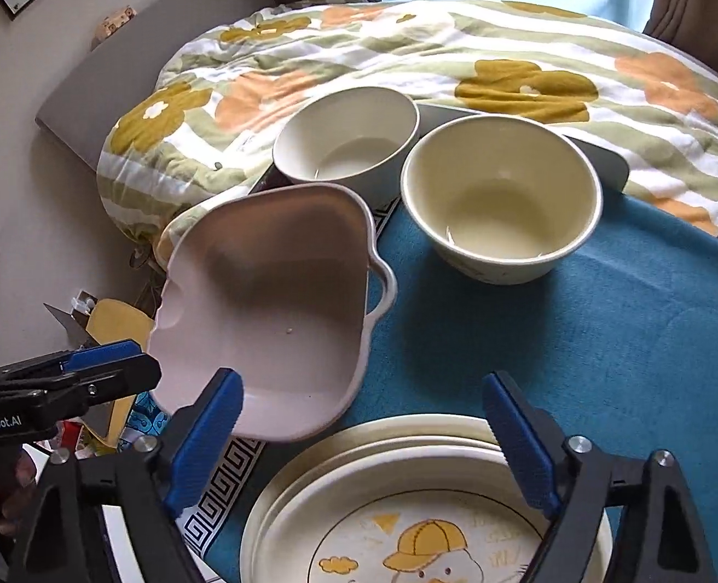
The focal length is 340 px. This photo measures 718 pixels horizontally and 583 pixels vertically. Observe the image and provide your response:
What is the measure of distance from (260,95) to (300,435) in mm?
843

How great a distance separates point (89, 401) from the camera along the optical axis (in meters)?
0.11

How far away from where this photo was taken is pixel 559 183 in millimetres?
170

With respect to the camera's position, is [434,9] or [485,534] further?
[434,9]

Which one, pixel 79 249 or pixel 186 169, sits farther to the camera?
pixel 79 249

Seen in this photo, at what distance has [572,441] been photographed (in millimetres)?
68

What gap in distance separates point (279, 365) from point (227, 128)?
0.70 m

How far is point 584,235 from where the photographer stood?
0.13 meters

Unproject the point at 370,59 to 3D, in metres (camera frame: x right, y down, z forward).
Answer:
(0.028, -0.564, 0.676)

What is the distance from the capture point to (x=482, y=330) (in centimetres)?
19.0

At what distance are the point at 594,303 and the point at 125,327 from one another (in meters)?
0.97

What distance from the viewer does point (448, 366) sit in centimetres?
18.8

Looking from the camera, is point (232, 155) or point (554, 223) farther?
point (232, 155)

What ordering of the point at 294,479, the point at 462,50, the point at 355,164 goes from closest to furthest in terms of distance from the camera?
the point at 294,479 → the point at 355,164 → the point at 462,50

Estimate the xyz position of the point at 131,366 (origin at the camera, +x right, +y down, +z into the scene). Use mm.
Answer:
(-111, 37, 134)

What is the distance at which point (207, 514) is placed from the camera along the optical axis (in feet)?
0.60

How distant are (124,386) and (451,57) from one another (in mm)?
794

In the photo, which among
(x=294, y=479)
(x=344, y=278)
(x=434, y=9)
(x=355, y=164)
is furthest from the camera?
(x=434, y=9)

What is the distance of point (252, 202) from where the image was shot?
0.681 feet

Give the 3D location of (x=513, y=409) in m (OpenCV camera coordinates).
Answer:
(0.045, 0.035, 0.087)

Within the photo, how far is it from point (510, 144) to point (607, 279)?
0.11 metres

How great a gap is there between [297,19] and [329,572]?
1.32 metres

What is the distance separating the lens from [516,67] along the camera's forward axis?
51.7 centimetres
